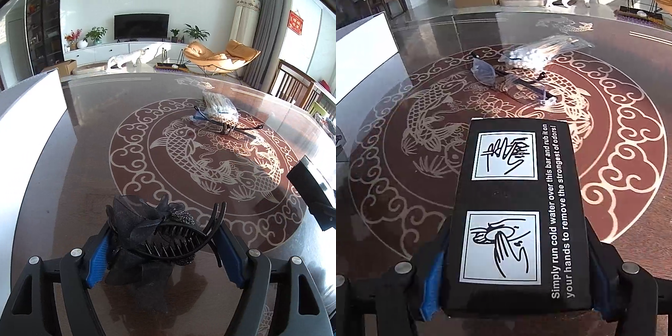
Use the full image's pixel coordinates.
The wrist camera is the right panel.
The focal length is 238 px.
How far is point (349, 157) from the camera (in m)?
0.24
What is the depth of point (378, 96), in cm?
31.7
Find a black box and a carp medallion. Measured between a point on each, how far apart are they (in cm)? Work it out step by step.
Black box: at (518, 211), depth ≈ 9.8 cm
Carp medallion: at (424, 120), depth ≈ 25.4 cm
Difference across the image ≈ 12.4 cm
Depth difference = 25.4 - 9.8 = 15.6 cm
Distance = √(difference across the image² + depth difference²) = √(12.4² + 15.6²) = 19.9 cm
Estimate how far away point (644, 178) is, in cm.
16.9
